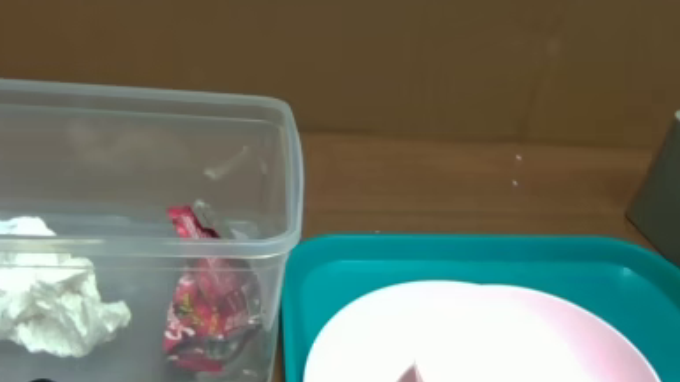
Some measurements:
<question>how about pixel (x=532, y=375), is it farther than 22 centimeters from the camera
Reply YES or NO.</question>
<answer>YES.</answer>
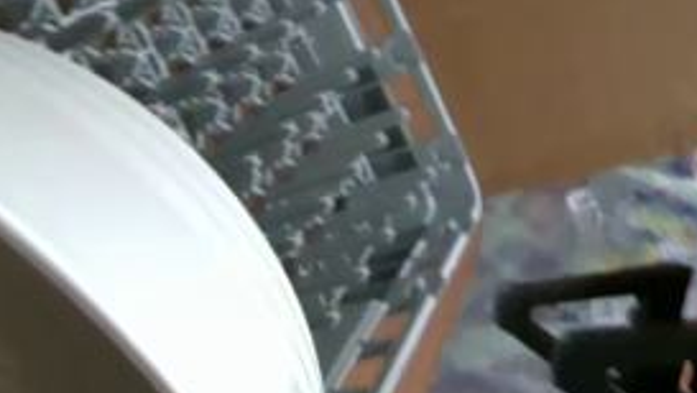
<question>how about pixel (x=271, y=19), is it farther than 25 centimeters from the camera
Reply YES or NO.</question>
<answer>YES.</answer>
